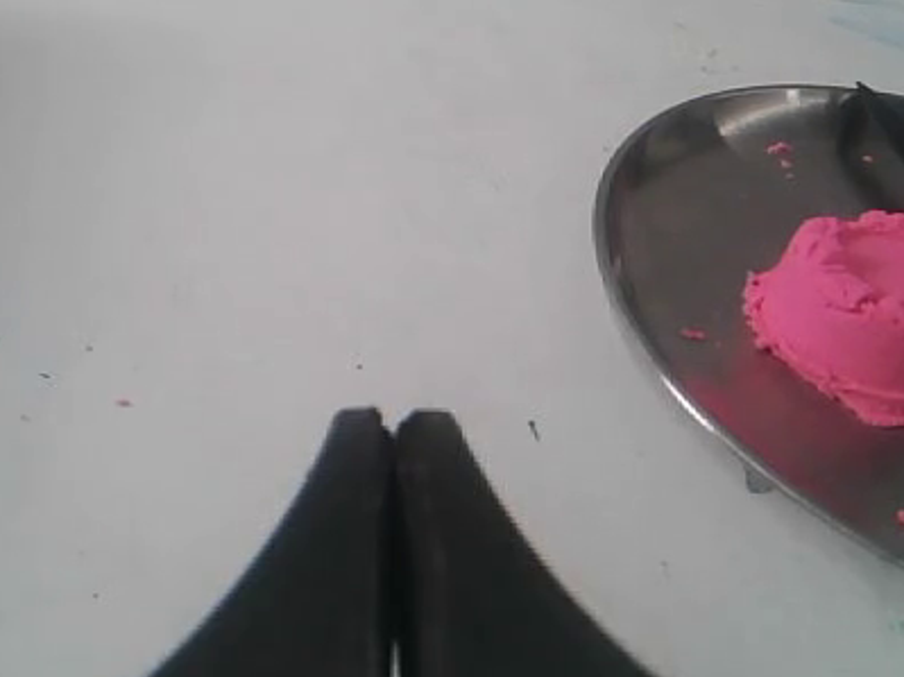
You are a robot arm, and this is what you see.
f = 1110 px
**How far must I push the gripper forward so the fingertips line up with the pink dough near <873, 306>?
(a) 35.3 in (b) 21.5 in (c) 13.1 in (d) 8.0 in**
d

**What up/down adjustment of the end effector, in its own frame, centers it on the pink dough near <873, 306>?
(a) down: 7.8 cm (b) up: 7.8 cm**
a

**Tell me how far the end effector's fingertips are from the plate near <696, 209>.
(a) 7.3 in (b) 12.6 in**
b

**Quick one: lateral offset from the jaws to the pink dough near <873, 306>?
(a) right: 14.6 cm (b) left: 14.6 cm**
a

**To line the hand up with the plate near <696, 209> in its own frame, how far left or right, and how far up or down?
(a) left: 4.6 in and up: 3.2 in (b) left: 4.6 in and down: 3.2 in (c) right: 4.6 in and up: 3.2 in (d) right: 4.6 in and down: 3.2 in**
d

